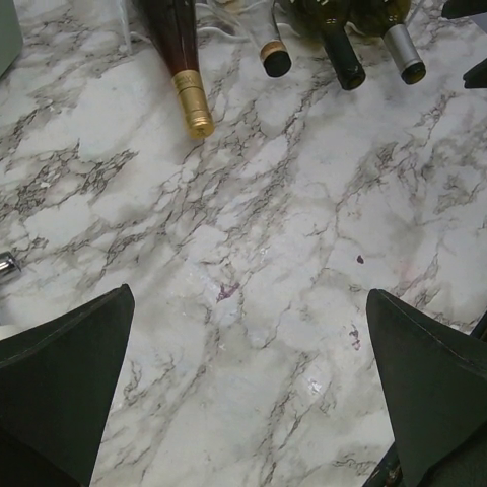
Should the TCP slide left or right to align with the green bottle at [319, 19]? Reply in plain English.
Confirmed: right.
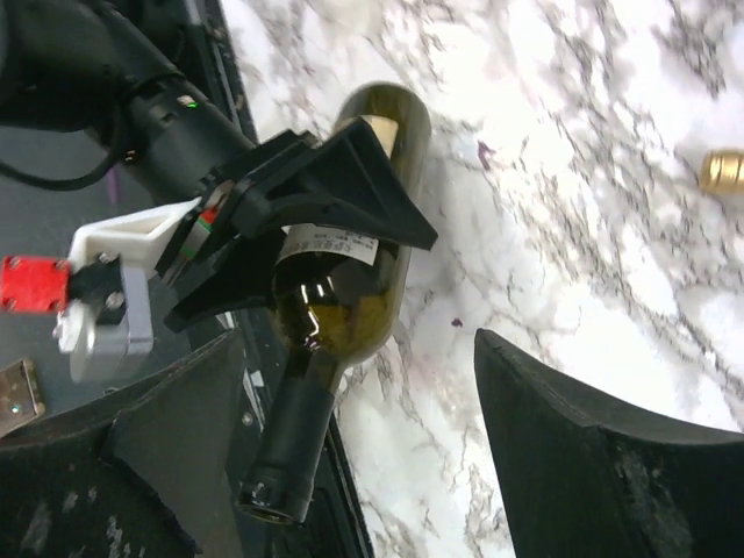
Should the TCP slide left or right to align with the bottle at [340, 279]? Reply in plain English.
Confirmed: left.
